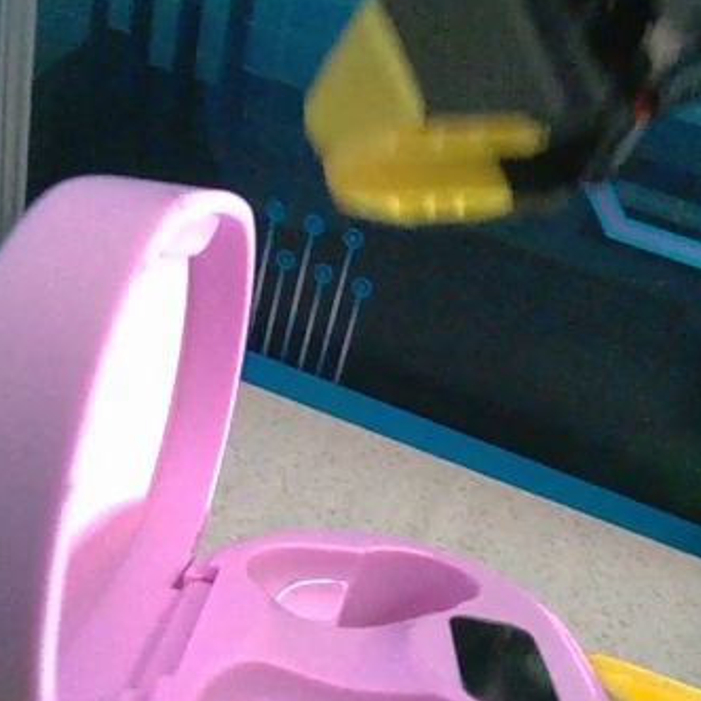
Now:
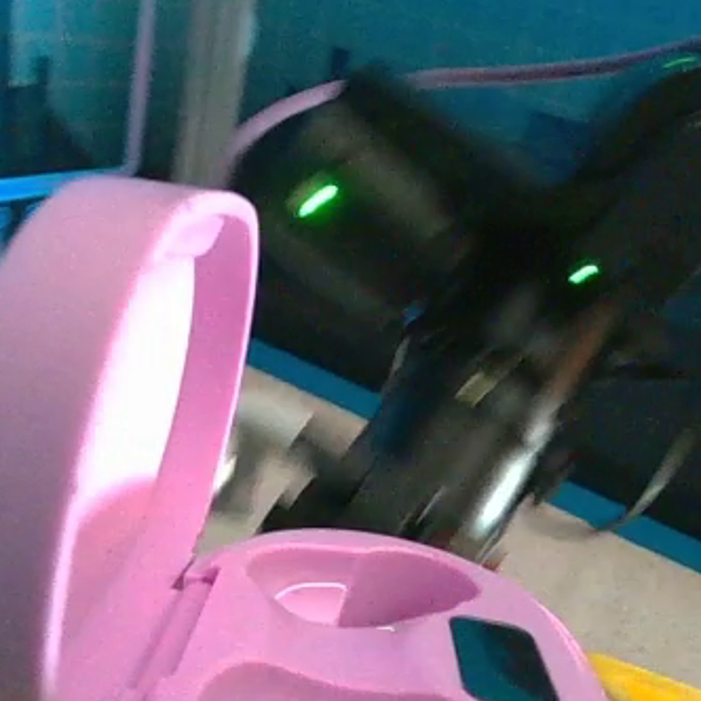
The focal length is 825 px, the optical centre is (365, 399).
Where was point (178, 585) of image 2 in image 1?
on the gripper
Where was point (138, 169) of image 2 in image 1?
out of view
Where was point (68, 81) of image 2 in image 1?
out of view
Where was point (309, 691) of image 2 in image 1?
moved
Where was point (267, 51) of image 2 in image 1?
out of view
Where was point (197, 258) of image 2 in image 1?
moved
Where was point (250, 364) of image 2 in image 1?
hidden
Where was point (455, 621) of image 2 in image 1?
on the gripper
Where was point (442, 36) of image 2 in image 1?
out of view
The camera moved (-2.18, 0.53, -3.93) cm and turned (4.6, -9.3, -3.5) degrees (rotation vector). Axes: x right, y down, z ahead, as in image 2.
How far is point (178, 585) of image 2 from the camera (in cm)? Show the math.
Match in image 1: it moves with the camera, so can't triangulate
Depth ~ 8.2 cm
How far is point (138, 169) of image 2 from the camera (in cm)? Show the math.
Match in image 1: out of view, so can't triangulate
Depth ~ 77.2 cm
